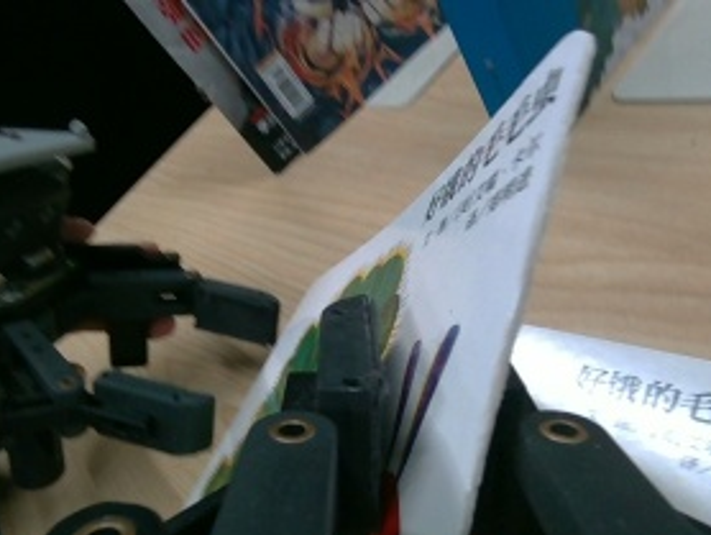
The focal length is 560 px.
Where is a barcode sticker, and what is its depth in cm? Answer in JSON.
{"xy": [272, 70], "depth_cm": 36.1}
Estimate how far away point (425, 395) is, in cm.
8.6
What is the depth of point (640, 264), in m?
0.192
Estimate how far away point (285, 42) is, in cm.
35.8
